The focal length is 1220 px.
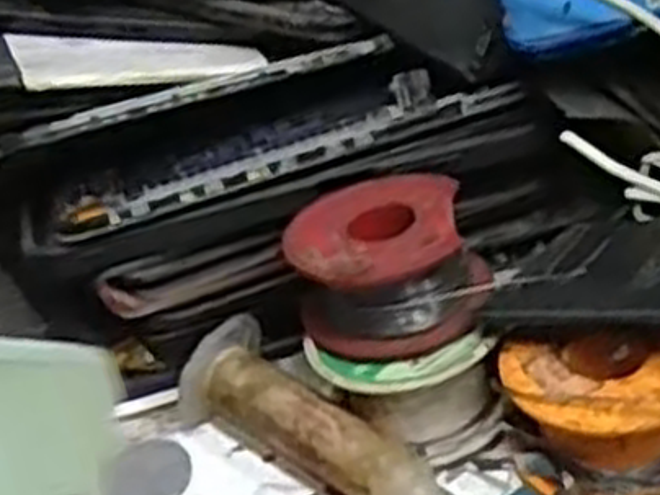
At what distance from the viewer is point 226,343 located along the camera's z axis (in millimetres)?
347

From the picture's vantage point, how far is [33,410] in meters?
0.133

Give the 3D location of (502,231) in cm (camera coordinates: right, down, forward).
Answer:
(5.5, -0.5, 38.3)

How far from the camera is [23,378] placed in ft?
0.430

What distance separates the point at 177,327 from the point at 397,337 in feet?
0.234

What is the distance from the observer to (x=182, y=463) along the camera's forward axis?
344 millimetres

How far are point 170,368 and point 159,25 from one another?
117 mm

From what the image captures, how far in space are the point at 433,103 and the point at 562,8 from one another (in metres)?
0.047

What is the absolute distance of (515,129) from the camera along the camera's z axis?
14.24 inches

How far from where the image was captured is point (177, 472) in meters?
0.341

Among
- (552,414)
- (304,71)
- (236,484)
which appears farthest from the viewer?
(304,71)

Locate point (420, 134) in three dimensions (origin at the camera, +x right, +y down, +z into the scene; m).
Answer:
(0.027, -0.034, 0.360)

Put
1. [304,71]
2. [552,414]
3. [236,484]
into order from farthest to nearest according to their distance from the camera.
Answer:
[304,71] > [236,484] > [552,414]

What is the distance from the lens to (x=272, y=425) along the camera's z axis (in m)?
0.327

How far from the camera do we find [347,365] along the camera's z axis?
1.060 ft

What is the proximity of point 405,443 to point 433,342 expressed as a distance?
0.027 metres

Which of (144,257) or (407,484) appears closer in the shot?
(407,484)

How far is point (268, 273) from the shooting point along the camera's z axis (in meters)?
0.357

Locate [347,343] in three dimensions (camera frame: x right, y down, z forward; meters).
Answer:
(0.005, 0.025, 0.322)

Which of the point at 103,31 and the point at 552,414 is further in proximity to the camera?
the point at 103,31

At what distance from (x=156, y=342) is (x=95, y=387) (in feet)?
0.715

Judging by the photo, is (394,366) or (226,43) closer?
(394,366)

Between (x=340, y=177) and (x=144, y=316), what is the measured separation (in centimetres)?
6.8
